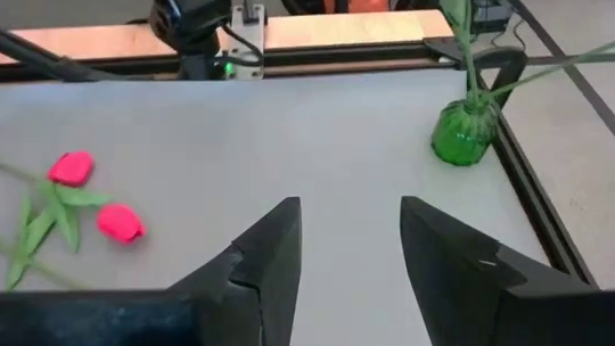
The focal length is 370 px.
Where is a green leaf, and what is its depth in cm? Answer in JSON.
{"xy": [75, 197], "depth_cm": 37.1}
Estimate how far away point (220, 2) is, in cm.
42.2
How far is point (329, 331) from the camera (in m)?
0.318
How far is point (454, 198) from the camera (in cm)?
40.1
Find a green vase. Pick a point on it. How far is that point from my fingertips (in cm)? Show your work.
Where the fingertips would meet: pixel (351, 212), depth ≈ 10.9 cm
Green vase: pixel (465, 131), depth ≈ 40.3 cm
Ahead = object depth − fingertip depth = 40.3 − 10.9 = 29.4 cm
Right of the fingertips ≈ 15.3 cm
Down from the fingertips ≈ -3.9 cm
Total distance = √(ahead² + right² + down²) = √(29.4² + 15.3² + (-3.9)²) = 33.4 cm
